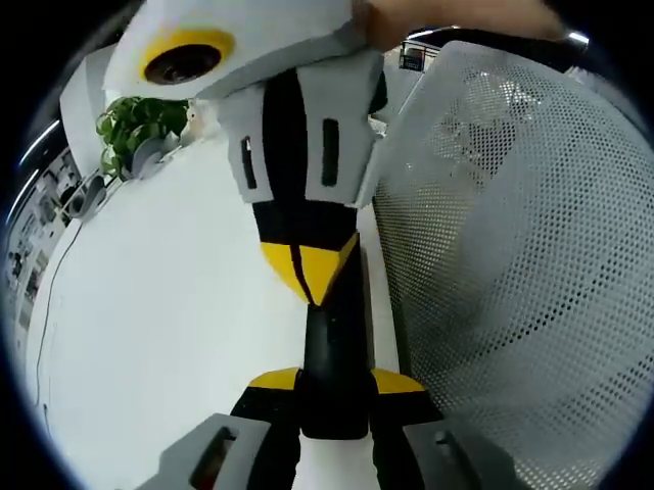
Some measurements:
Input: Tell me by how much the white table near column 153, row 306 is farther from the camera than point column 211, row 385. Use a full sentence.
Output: The difference in camera distance, the white table near column 153, row 306 minus point column 211, row 385, is 3.4 centimeters.
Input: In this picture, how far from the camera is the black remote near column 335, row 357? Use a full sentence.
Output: The range from the camera to the black remote near column 335, row 357 is 12.8 centimeters.
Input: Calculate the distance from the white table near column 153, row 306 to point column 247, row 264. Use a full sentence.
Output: The segment joining the white table near column 153, row 306 and point column 247, row 264 has a length of 11.8 centimeters.
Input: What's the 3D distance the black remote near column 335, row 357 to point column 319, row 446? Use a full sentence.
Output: distance from the black remote near column 335, row 357 to point column 319, row 446 is roughly 6.6 centimeters
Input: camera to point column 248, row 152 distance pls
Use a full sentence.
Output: Point column 248, row 152 lies at roughly 9.3 centimeters from the camera.
